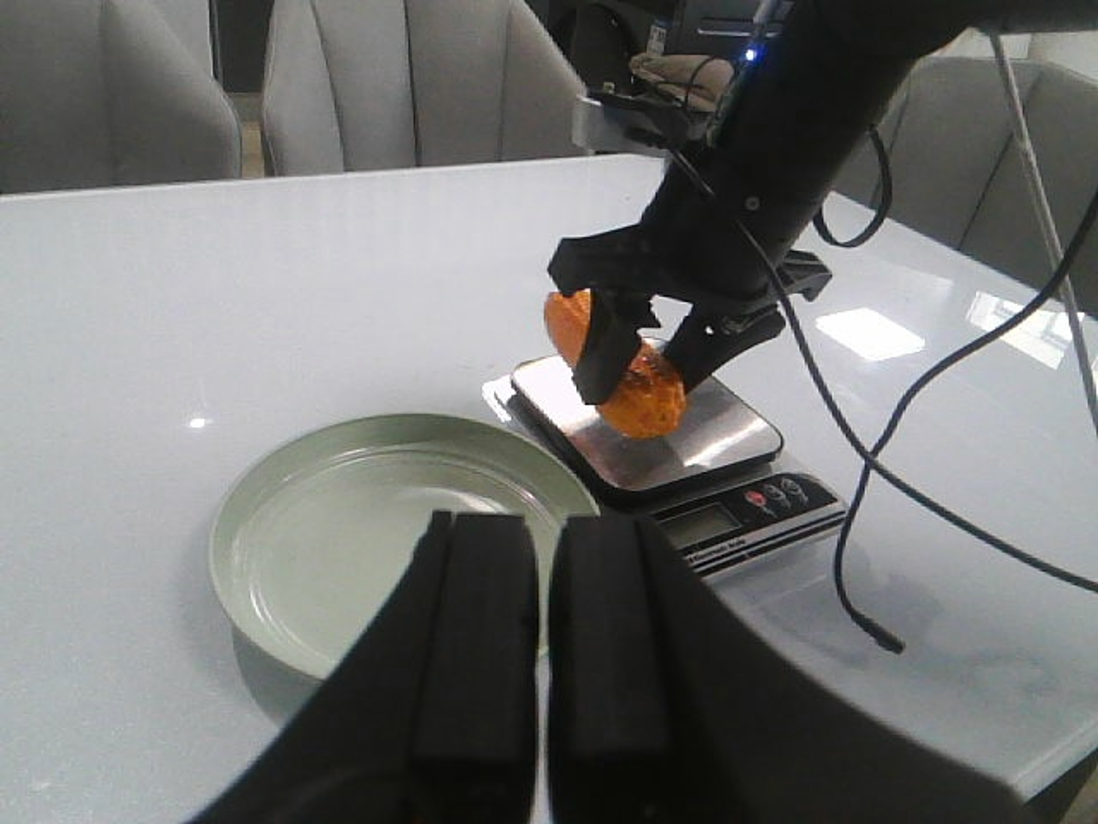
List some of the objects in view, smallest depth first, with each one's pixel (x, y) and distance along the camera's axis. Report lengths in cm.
light green plate: [307, 546]; 43.2 cm
digital kitchen scale: [721, 488]; 49.7 cm
gray chair: [95, 93]; 98.0 cm
gray chair: [350, 84]; 114.7 cm

